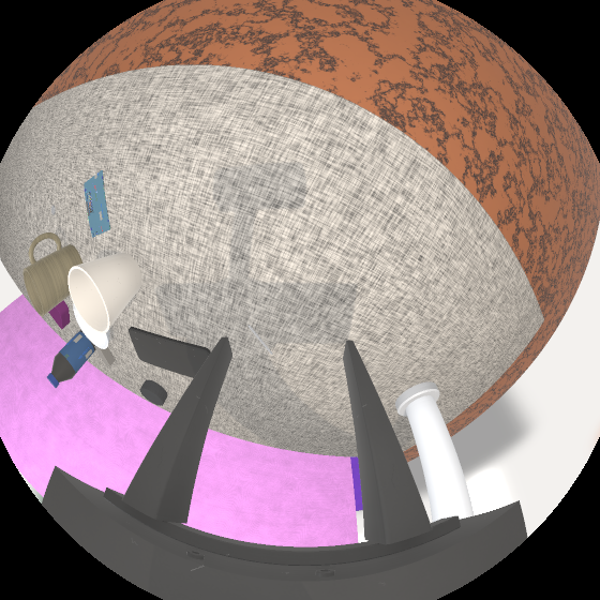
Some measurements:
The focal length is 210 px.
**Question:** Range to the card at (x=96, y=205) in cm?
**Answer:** 15.7 centimeters

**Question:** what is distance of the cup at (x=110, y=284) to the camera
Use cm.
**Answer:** 15.0 centimeters

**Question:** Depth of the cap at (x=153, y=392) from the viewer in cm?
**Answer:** 30.3 centimeters

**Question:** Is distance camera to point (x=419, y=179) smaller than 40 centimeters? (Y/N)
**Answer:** Y

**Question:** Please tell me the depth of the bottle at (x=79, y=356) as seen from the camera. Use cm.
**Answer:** 22.9 centimeters

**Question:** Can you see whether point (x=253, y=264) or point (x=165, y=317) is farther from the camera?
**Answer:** point (x=165, y=317)

